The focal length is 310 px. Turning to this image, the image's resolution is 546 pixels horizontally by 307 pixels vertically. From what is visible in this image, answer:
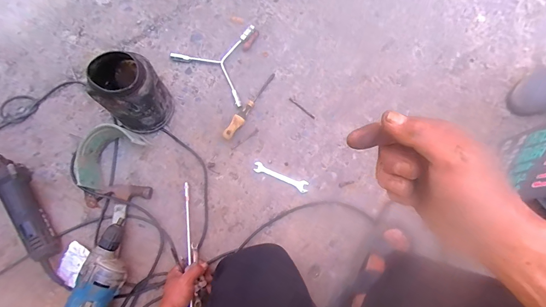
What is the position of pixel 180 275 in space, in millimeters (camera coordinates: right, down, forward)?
(-194, 257, 655)

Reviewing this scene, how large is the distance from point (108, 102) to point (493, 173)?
0.713 m

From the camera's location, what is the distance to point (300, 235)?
0.762 m

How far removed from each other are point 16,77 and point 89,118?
273 millimetres

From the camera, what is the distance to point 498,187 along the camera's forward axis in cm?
20.9

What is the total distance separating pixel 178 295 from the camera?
62.7 cm

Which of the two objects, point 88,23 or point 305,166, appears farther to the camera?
point 88,23

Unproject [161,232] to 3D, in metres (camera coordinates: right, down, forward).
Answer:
(-0.262, 0.186, 0.735)

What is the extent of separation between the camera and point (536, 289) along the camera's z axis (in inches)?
8.41

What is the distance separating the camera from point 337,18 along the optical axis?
0.883 metres

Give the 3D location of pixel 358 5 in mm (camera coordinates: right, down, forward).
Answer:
(244, -422, 890)

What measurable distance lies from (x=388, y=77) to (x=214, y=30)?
497 millimetres

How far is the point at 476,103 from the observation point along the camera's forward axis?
0.835 metres

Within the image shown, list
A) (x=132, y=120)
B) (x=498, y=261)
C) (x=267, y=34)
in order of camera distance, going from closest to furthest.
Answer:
(x=498, y=261) < (x=132, y=120) < (x=267, y=34)

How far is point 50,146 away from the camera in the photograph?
80.0 centimetres

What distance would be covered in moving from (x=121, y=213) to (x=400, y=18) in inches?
35.38

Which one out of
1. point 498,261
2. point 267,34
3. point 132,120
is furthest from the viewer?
point 267,34

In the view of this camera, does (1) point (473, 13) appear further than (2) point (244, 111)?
Yes

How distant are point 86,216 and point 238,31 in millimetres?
614

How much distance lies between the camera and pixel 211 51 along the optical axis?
86.3cm

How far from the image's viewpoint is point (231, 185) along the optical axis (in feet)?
2.555

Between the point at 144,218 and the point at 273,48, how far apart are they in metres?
0.555

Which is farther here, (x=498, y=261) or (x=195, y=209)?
(x=195, y=209)
